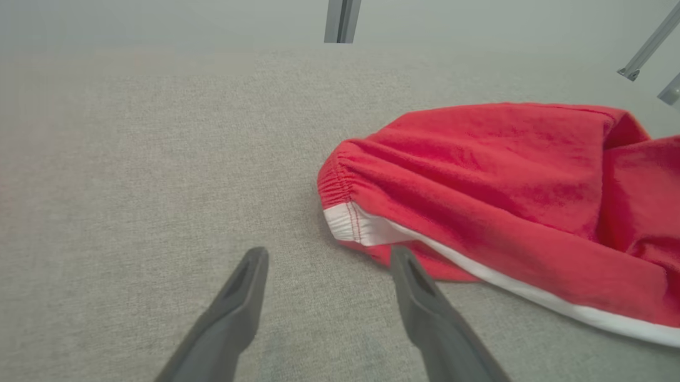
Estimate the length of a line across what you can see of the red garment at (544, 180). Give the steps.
Real size ≈ 11.7 cm
Edges: (519, 294), (562, 105)
Size in the image = √((562 − 519)² + (294 − 105)²) = 194 px
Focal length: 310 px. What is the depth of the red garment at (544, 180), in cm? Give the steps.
Distance from the camera = focal length × real size / size in the image = 310 × 11.7 / 194 = 18.7 cm
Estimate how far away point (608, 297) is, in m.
0.176
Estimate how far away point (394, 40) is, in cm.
68.5
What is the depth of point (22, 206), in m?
0.171
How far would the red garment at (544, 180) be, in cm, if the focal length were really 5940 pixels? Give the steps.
Distance from the camera = focal length × real size / size in the image = 5940 × 11.7 / 194 = 358.2 cm
